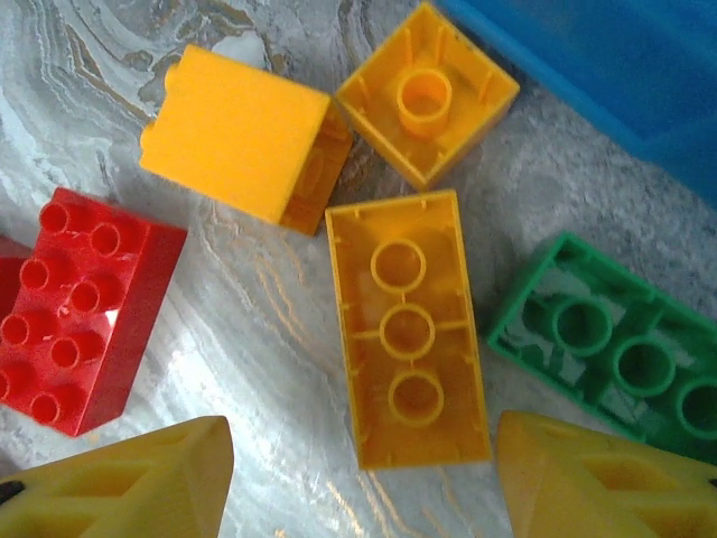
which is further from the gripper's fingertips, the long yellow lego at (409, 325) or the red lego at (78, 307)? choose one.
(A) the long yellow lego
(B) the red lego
B
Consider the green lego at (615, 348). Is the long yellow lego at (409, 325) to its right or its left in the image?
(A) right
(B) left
B
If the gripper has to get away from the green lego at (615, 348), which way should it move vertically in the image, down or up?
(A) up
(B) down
B
